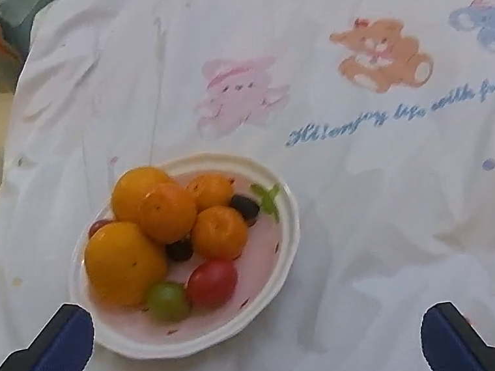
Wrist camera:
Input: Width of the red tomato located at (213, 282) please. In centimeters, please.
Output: 3.5 centimeters
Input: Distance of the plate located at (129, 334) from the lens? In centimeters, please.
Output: 27.2 centimeters
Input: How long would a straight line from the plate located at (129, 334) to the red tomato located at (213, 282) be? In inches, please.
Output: 3.0 inches
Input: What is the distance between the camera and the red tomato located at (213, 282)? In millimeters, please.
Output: 274 millimeters
